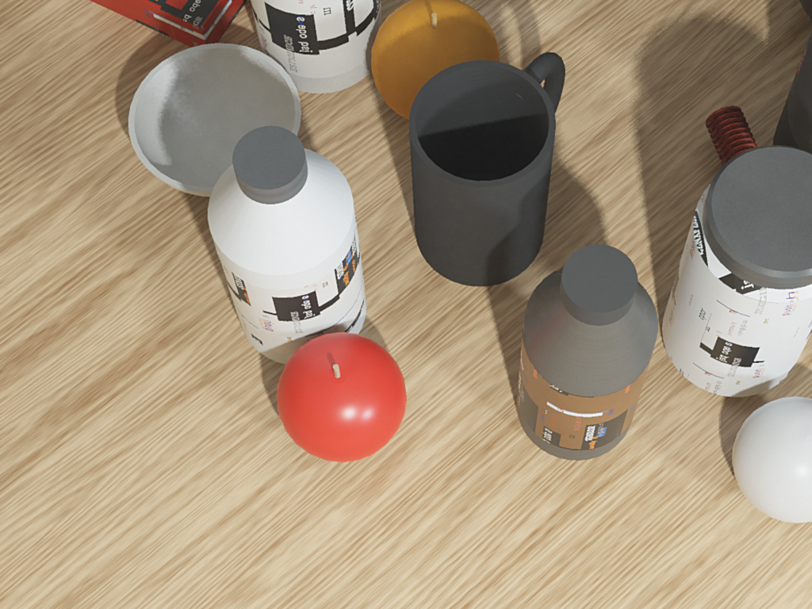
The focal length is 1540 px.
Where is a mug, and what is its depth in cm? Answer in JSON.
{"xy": [484, 143], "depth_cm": 76.2}
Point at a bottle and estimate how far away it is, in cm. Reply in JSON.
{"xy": [287, 243], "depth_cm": 65.0}
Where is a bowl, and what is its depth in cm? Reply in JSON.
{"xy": [207, 112], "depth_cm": 80.9}
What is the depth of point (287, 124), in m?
0.79
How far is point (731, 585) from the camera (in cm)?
70.2
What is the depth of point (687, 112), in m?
0.80
